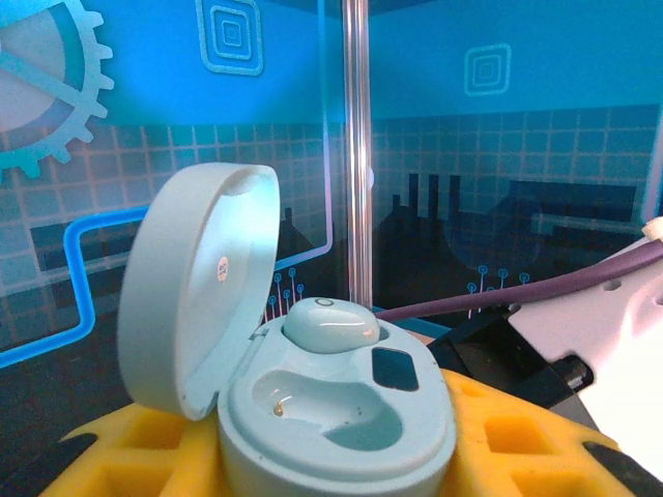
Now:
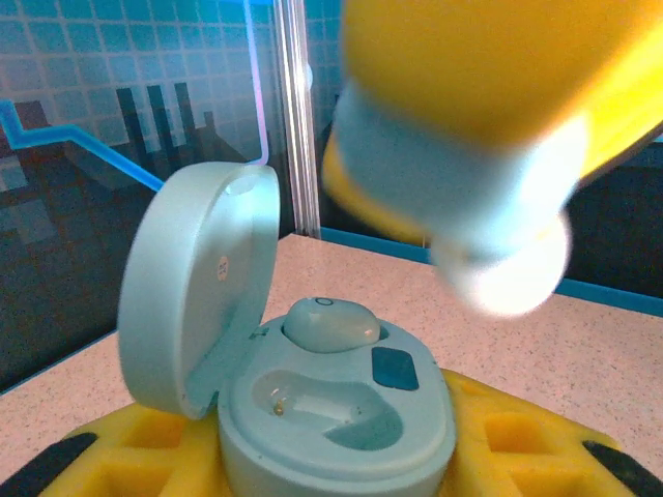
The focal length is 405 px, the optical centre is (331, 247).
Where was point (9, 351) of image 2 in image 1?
[121, 402]
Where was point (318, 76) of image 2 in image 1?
[379, 178]
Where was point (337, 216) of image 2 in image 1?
[388, 298]
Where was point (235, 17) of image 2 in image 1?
[316, 133]
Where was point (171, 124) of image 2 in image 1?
hidden
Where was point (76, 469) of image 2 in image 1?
on the gripper
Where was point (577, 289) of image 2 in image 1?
hidden
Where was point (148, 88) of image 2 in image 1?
hidden
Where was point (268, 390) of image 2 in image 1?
moved
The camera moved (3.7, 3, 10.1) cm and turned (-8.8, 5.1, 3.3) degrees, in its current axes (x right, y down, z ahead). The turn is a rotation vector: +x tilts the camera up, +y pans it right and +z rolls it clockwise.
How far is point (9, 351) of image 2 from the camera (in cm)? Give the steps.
In image 1: (121, 402)
Lens distortion: small
Without the rotation = (121, 402) rotated by (8.8, -5.1, -3.3) degrees = (92, 353)
Shift in x = 92 − 9 = 83 px
Pixels from centre = 92 − 331 = -239 px
Depth = (focal length × move right − pixels from centre × move ahead) / shift = (405 × 3.7 − (-239) × 10.1) / 83 = (1498.5 − (-2413.9)) / 83 = 3912.4 / 83 = 47.1 cm
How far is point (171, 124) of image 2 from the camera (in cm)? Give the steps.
In image 1: hidden, so can't triangulate
Depth by eye ≈ 57.4 cm
